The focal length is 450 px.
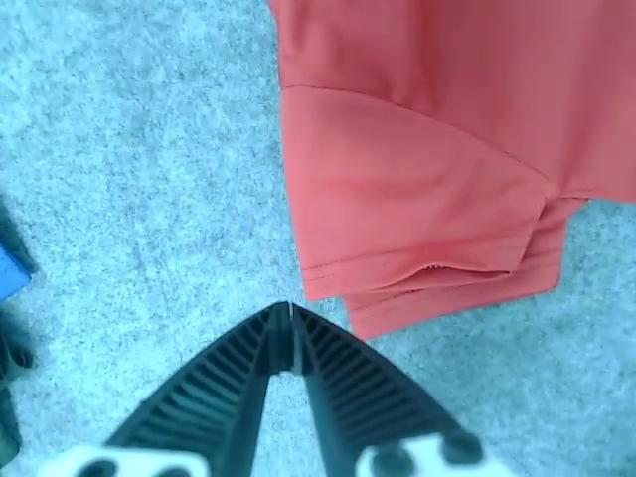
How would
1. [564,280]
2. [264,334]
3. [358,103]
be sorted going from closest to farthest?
[264,334] → [358,103] → [564,280]

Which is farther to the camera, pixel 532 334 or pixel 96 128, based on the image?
pixel 532 334

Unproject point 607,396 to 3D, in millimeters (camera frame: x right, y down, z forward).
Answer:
(163, 88, 252)

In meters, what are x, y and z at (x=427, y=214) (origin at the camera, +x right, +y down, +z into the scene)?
(0.053, -0.012, 0.215)

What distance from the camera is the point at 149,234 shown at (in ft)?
0.751

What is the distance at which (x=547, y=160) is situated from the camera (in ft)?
0.717

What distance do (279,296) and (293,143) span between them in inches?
3.18

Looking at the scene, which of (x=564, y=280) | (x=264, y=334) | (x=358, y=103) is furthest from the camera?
(x=564, y=280)

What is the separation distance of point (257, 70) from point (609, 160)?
0.175m

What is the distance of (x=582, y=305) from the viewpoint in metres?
0.238

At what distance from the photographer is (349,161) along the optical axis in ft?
0.680

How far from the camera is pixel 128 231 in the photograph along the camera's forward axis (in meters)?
0.228

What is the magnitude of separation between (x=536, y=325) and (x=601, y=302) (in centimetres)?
3.6

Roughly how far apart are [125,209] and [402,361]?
0.166 m

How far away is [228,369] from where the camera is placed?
10.6 centimetres

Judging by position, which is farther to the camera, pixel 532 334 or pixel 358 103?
pixel 532 334

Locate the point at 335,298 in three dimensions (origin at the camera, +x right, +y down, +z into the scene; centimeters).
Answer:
(1.0, 3.1, 23.7)

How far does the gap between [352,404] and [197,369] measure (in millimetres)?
37

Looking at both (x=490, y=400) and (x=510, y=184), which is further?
(x=490, y=400)

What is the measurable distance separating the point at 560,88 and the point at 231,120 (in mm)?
156

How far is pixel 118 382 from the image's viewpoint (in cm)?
25.0

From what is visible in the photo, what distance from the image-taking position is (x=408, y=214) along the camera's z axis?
0.215 meters

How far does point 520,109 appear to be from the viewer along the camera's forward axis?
212 millimetres
